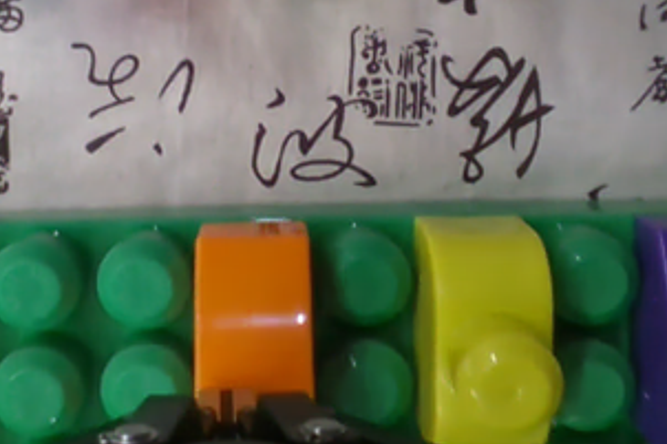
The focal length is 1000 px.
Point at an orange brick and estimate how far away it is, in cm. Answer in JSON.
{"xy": [250, 255], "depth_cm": 27.2}
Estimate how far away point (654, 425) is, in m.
0.278
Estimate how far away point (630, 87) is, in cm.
31.4
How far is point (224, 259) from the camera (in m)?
0.272
